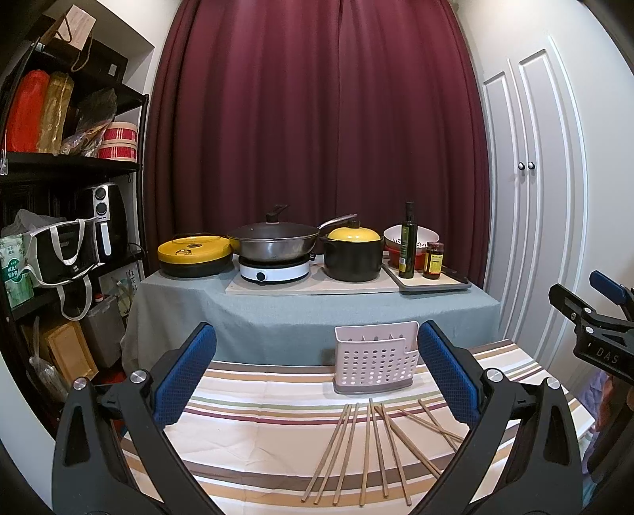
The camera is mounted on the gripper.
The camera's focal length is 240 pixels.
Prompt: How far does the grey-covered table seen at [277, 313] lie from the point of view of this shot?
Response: ~711 millimeters

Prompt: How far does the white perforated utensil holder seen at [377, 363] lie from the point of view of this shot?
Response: ~465 millimeters

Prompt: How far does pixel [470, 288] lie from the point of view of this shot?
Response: ~806 millimeters

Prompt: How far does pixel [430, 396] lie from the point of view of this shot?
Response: ~447 millimeters

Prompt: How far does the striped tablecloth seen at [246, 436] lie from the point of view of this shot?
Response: ~354 millimeters

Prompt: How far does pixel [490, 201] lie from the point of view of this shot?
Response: ~1069 millimeters

